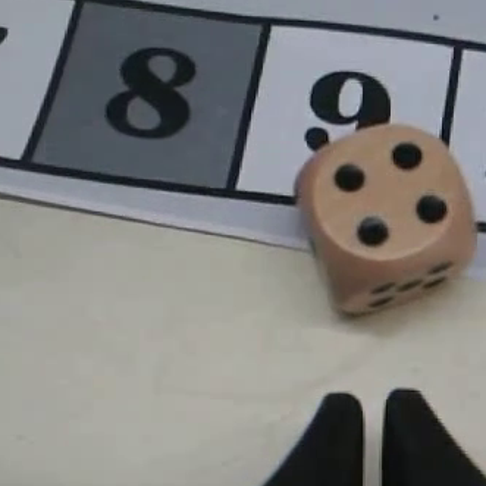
Width across the die at <383, 218>, please. about 30 mm
